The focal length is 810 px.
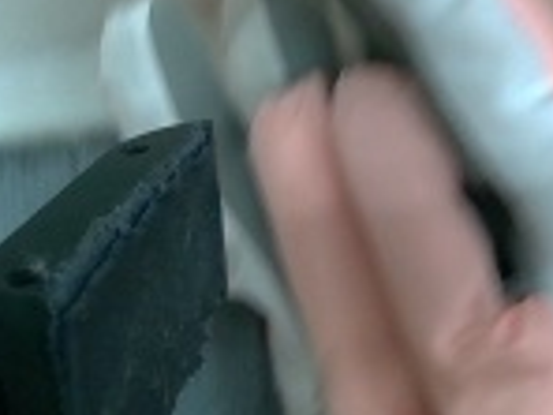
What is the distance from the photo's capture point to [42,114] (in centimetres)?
25.9

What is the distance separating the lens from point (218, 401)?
9.30 inches

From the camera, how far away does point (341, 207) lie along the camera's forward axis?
0.161 metres

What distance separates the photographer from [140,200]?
0.083 metres

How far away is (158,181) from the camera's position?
0.284ft

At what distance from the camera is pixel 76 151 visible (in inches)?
9.99
